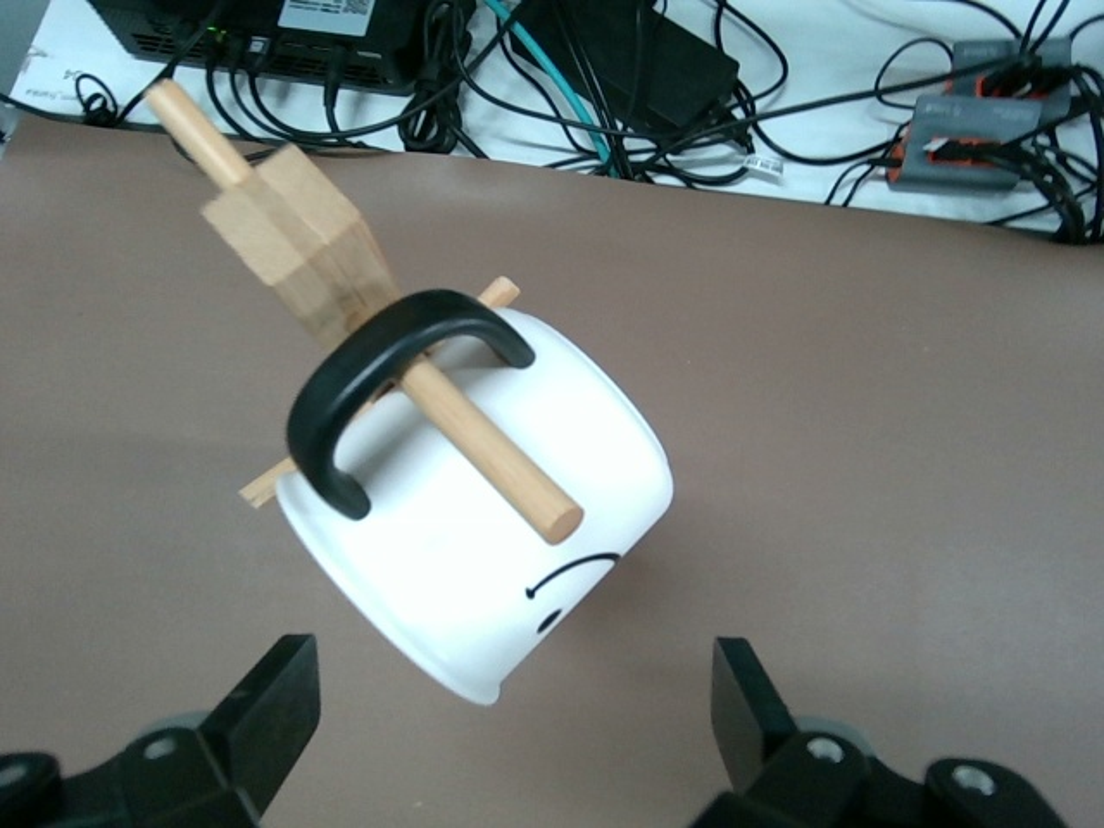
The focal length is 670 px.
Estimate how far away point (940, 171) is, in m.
0.515
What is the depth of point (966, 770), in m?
0.098
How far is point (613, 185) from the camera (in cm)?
53.0
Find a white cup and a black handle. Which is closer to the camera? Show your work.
White cup: pixel (442, 564), depth ≈ 17.0 cm
Black handle: pixel (376, 352), depth ≈ 14.3 cm
Compare the depths: 14.3 < 17.0
Answer: black handle
